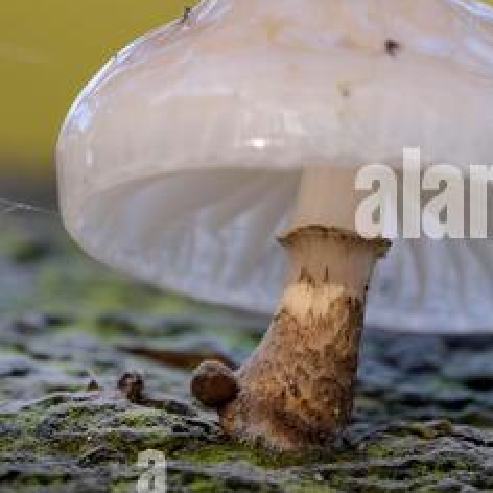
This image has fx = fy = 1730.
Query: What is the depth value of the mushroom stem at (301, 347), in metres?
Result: I'd say 0.165 m.
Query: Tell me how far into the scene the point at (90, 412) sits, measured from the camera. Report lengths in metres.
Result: Roughly 0.165 m from the viewpoint.
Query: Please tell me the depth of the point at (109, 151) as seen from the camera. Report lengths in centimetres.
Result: It's 14.7 cm away.
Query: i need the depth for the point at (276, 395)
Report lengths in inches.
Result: Looks like 6.4 in.
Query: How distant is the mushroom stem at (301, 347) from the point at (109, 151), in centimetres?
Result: 2.9 cm
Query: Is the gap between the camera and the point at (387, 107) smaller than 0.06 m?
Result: No
